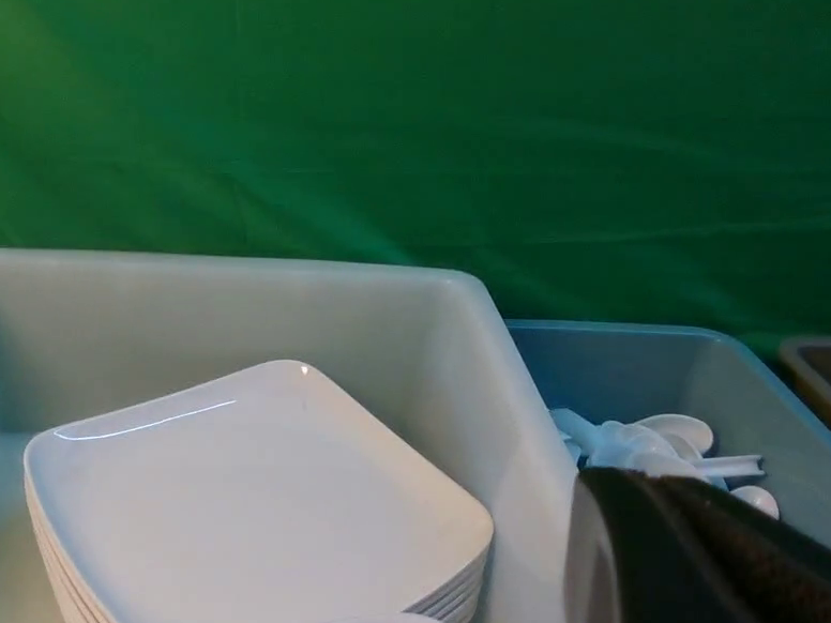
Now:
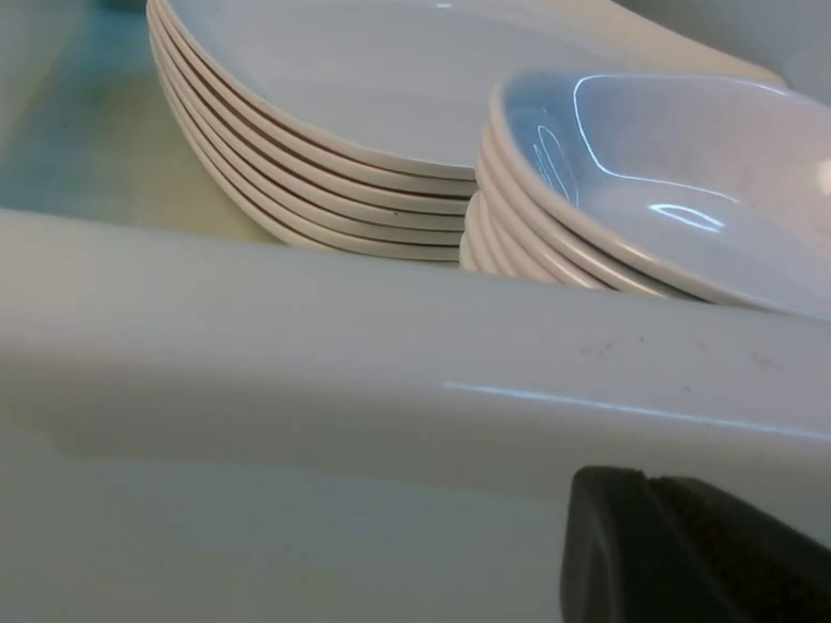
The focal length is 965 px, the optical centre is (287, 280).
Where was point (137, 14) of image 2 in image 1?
[23, 435]
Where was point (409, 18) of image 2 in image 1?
[234, 452]
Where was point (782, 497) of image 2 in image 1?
out of view
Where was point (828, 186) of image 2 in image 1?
out of view
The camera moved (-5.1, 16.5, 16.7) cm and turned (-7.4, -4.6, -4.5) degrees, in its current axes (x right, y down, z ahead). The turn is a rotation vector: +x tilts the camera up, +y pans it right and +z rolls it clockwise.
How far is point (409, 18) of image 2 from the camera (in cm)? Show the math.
Match in image 1: (234, 452)
Lens distortion: small
Corrected for the turn = (234, 452) rotated by (7.4, 4.6, 4.5) degrees = (303, 324)
Disparity in y = 324 - 18 = 306 px
Pixels from centre = 324 - 280 = 44 px
Depth = (focal length * move down - pixels from centre * move ahead) / disparity = (965 * 16.5 - 44 * 16.7) / 306 = (15922.5 - 734.8) / 306 = 15187.7 / 306 = 49.6 cm
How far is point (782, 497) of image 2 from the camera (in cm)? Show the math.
Match in image 1: out of view, so can't triangulate
Depth ≈ 12.4 cm
